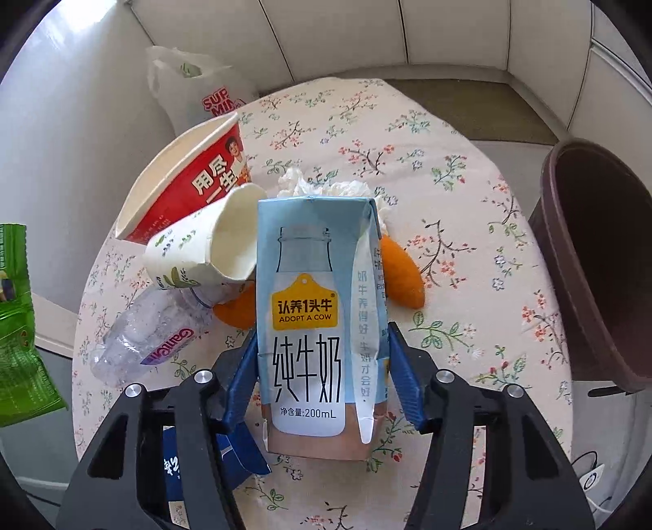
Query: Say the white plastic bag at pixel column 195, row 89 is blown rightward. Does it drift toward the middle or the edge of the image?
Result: the middle
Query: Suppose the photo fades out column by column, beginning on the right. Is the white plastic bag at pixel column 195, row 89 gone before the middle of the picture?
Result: no
